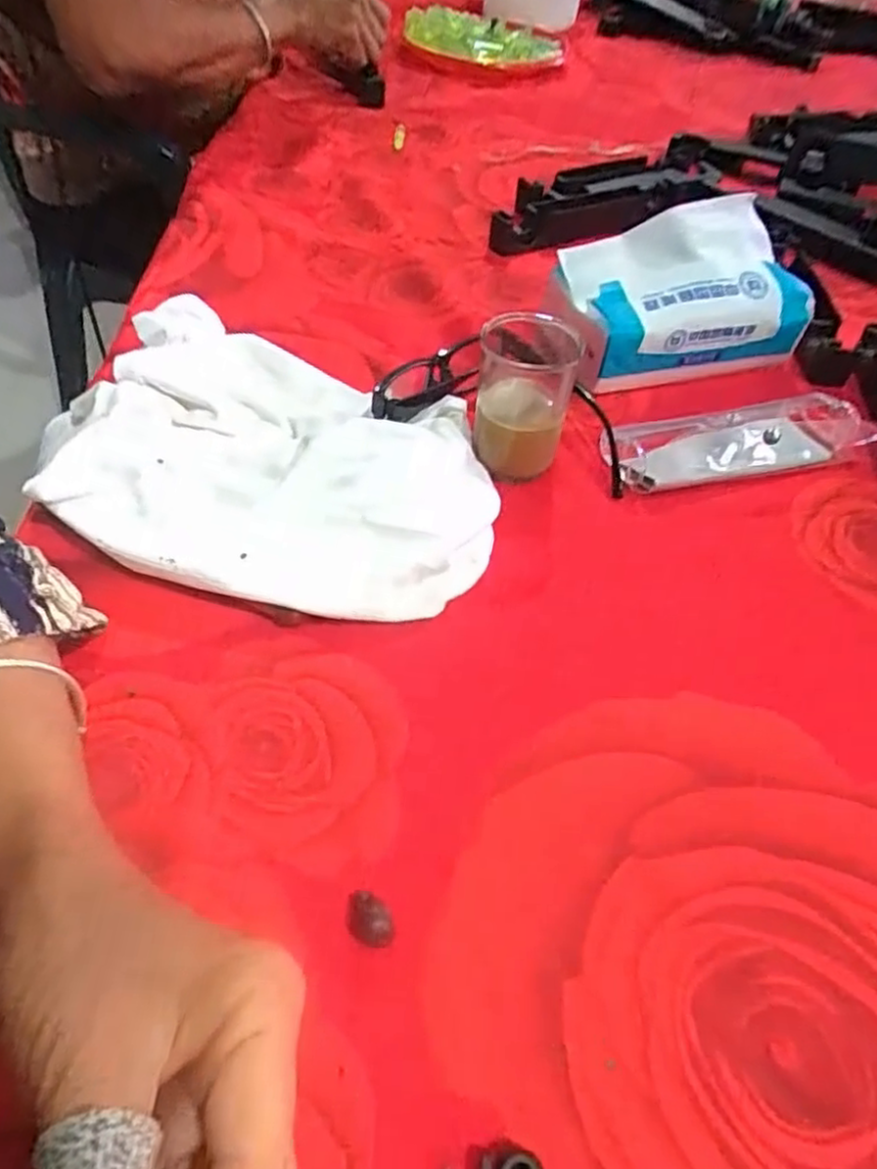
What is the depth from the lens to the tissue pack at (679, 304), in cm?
47.3
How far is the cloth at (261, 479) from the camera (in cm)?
37.8
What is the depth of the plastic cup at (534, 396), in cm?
39.8
